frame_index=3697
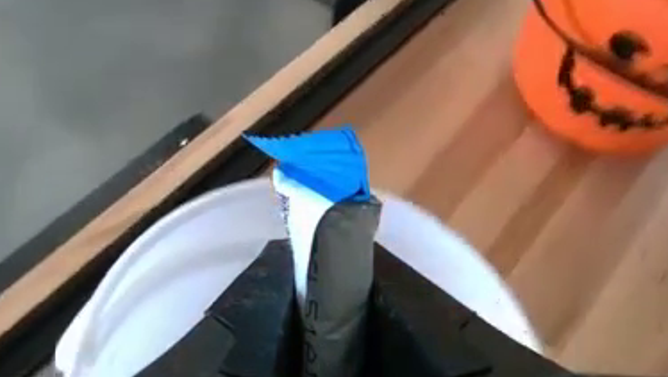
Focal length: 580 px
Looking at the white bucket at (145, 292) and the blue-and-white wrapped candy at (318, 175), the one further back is the white bucket.
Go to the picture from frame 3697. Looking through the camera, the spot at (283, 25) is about 156 cm away.
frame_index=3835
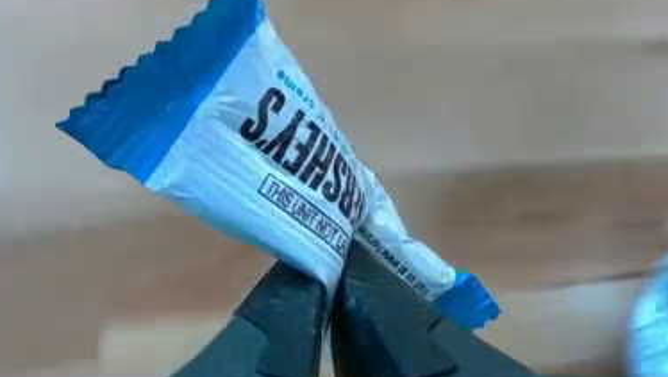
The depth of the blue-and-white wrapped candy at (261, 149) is 8 cm.
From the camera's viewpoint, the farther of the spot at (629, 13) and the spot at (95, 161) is the spot at (629, 13).
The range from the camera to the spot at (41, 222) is 17 cm.
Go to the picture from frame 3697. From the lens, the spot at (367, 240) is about 8 cm away.
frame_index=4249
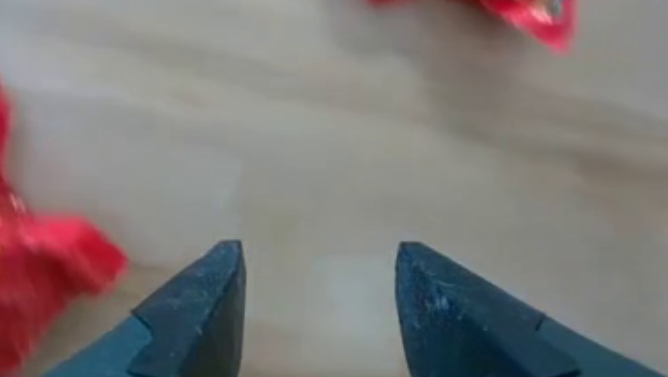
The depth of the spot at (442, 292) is 9 cm.
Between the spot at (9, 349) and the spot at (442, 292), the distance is 10 cm.
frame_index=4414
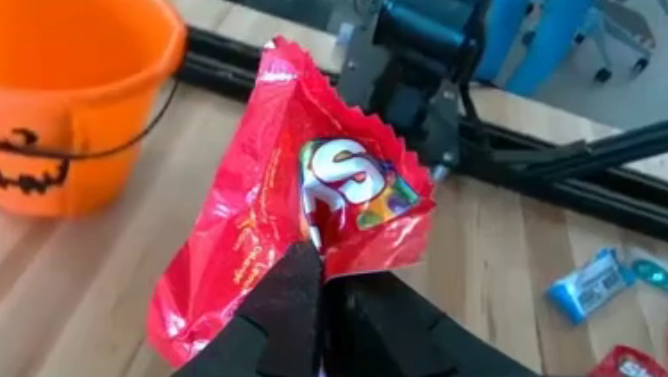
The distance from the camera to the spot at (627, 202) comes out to 58 cm.
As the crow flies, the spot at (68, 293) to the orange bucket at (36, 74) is 18 cm.
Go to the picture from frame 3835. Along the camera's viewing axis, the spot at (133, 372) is 18 cm out.
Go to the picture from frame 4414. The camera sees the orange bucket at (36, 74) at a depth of 42 cm.
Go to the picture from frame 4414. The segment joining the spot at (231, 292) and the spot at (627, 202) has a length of 55 cm.
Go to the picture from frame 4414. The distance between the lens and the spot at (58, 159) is 33 cm.
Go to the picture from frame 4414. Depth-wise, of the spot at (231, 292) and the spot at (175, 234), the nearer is the spot at (231, 292).
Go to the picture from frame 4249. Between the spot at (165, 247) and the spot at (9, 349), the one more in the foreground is the spot at (9, 349).
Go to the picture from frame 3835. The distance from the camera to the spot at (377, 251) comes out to 11 cm.
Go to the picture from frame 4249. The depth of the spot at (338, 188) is 17 cm.
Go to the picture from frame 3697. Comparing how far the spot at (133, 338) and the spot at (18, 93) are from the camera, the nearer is the spot at (133, 338).
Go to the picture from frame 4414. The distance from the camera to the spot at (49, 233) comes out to 38 cm.
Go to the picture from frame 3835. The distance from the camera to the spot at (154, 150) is 7 cm.
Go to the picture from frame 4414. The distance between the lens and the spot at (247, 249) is 12 cm.
